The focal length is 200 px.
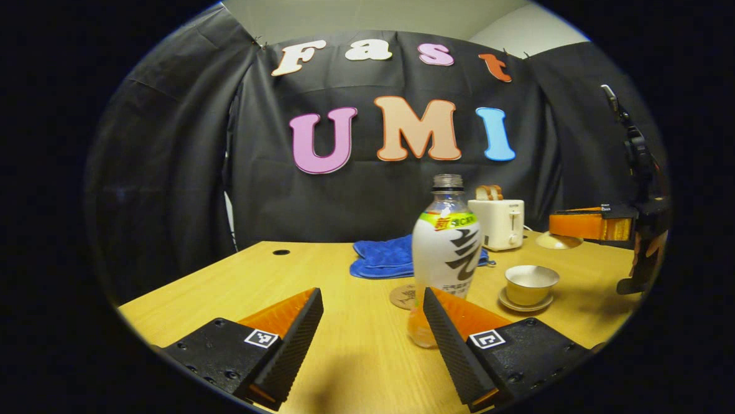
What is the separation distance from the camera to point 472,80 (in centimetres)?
70.9

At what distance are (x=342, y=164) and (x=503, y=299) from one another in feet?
2.330

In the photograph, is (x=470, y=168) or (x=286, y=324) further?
(x=470, y=168)

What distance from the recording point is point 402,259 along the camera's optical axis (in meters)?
0.449

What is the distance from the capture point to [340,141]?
29.49 inches

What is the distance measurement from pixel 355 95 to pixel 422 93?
302mm

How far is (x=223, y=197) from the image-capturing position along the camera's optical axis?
719 millimetres

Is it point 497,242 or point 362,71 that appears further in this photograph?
point 362,71

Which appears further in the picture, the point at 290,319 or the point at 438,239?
the point at 438,239

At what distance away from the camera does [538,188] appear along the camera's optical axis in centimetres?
70.9

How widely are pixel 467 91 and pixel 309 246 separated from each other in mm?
1050

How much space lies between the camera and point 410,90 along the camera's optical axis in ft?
2.439

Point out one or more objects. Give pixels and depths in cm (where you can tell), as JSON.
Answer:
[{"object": "uncapped water bottle", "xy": [446, 250]}, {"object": "lid", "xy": [558, 241]}, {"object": "round coaster", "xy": [403, 297], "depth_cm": 29.3}, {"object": "teacup", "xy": [531, 284]}]

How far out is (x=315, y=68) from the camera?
0.733 meters

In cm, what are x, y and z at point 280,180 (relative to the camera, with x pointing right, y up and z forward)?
(-36.1, 12.3, 75.8)

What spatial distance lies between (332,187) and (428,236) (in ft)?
2.119

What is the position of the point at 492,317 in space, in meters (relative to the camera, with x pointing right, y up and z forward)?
(0.075, -0.077, 0.086)

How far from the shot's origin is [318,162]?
75.8 centimetres
